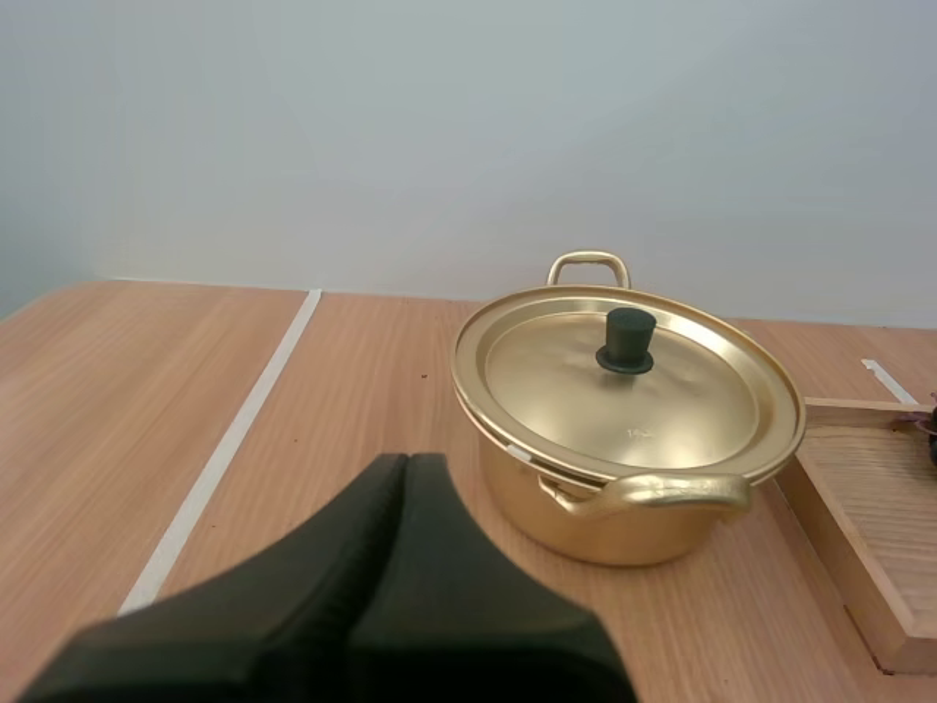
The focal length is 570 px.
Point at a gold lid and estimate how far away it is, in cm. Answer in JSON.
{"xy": [718, 409], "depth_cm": 26.2}
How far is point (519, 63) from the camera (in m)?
0.393
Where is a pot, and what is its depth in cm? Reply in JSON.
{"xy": [630, 416], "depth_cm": 25.3}
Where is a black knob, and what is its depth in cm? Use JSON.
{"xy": [630, 325], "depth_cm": 26.7}
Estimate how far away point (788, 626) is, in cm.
24.8
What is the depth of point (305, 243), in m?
0.471
